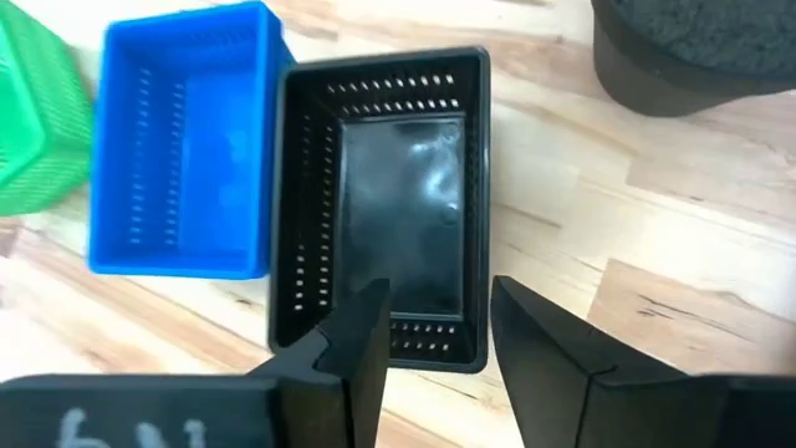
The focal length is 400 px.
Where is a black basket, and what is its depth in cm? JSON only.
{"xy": [382, 161], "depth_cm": 27.0}
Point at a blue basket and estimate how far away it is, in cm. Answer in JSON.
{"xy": [194, 62], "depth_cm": 28.1}
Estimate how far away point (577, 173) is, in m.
0.24
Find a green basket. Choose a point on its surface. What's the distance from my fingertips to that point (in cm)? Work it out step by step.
Where the fingertips would meet: at (439, 294), depth ≈ 10.9 cm
Green basket: at (45, 106), depth ≈ 29.5 cm
Ahead = object depth - fingertip depth = 29.5 - 10.9 = 18.6 cm
Right of the fingertips ≈ -27.4 cm
Down from the fingertips ≈ -10.7 cm
Distance = √(ahead² + right² + down²) = √(18.6² + (-27.4)² + (-10.7)²) = 34.8 cm
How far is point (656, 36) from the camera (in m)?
0.15
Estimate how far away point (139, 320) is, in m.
0.33
